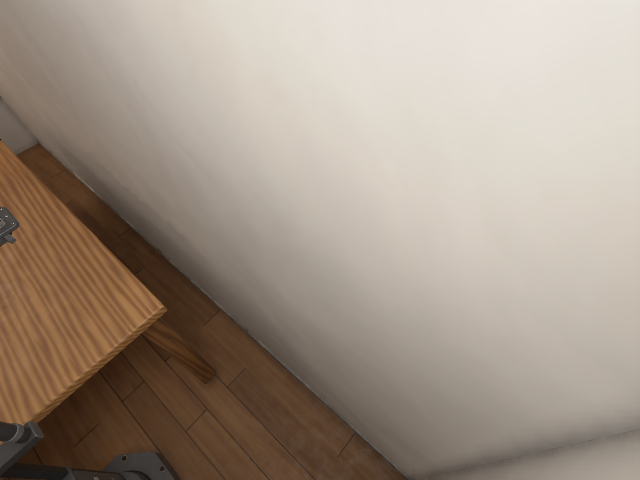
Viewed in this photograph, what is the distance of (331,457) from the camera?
4.801ft

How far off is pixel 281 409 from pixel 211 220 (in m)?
1.102

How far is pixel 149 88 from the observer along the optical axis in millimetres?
556

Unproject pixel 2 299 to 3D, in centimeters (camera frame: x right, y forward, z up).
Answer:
(-102.7, 114.2, -19.3)

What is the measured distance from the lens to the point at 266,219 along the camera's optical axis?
0.589 m

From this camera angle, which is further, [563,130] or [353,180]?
[353,180]

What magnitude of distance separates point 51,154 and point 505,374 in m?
3.400

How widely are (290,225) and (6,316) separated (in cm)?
112.5

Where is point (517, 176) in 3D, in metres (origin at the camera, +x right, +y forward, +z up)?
(0.130, 0.231, 0.042)

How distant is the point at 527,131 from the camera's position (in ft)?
0.683

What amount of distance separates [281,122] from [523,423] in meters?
0.476

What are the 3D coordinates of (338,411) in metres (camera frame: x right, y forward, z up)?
(0.079, 1.511, -0.734)

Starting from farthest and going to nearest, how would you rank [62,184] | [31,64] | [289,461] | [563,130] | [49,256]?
1. [62,184]
2. [289,461]
3. [49,256]
4. [31,64]
5. [563,130]

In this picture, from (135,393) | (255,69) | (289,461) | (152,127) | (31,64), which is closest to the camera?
(255,69)

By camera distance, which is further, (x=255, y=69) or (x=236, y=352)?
(x=236, y=352)

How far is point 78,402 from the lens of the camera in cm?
165.3

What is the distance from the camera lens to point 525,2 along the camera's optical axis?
16.9cm

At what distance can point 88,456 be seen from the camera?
151.9cm

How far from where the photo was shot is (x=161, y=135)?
2.197 feet

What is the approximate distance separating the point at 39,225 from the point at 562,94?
5.372ft

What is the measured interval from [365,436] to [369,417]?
415 millimetres

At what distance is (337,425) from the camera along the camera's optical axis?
153.1 centimetres

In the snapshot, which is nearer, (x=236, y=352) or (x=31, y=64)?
(x=31, y=64)
